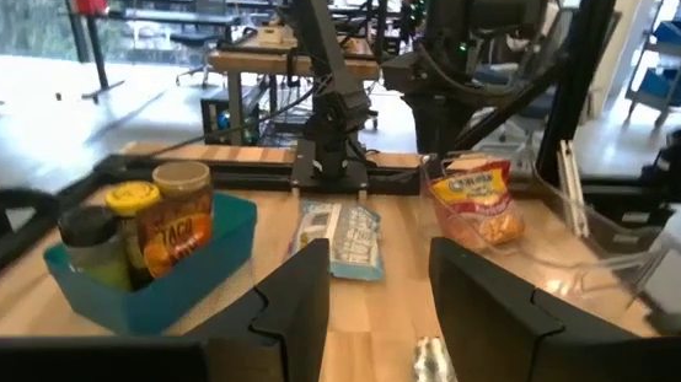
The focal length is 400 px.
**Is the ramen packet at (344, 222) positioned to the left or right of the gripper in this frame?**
left

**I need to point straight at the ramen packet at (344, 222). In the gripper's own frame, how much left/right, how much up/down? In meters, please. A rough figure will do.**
left: 0.02; down: 0.15

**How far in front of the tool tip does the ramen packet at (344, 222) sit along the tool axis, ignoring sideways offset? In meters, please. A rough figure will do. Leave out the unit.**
0.35

